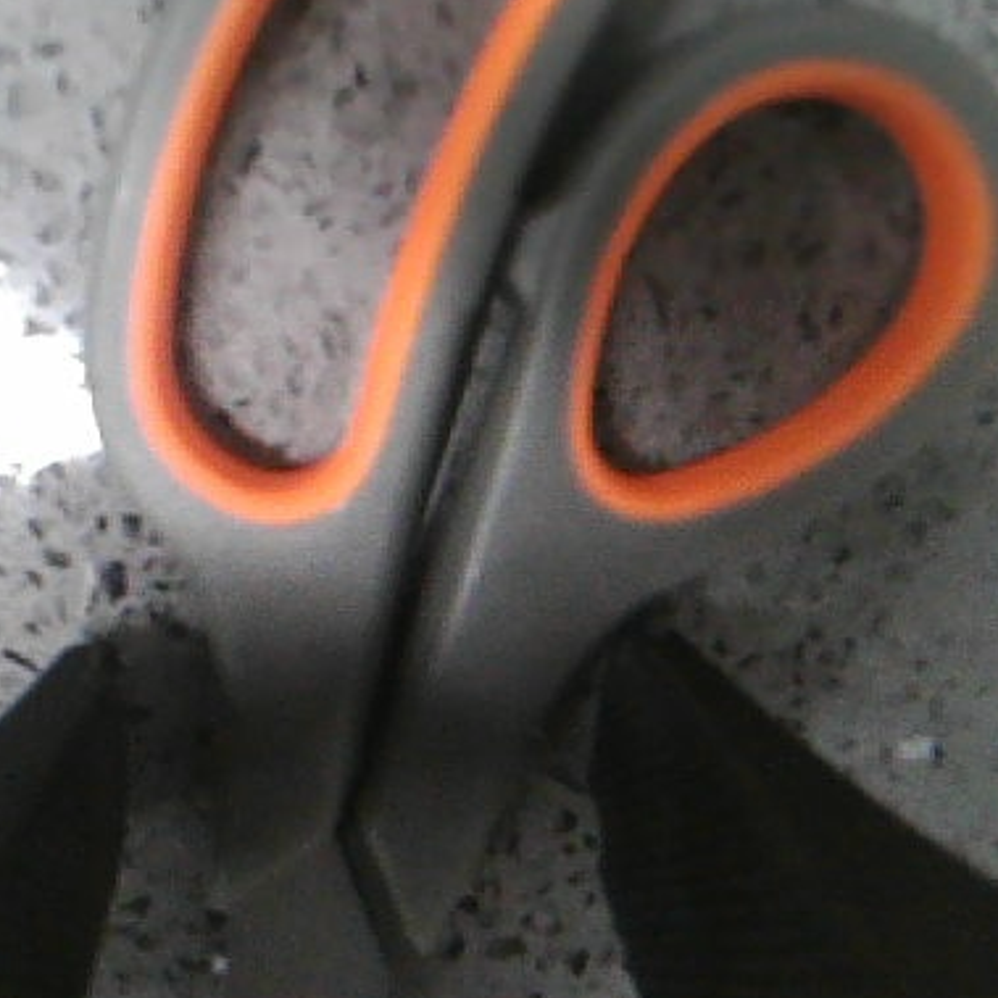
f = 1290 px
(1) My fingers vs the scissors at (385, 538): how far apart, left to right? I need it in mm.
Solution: right by 1mm
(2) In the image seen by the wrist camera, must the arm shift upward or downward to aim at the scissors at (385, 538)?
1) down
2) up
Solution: 2
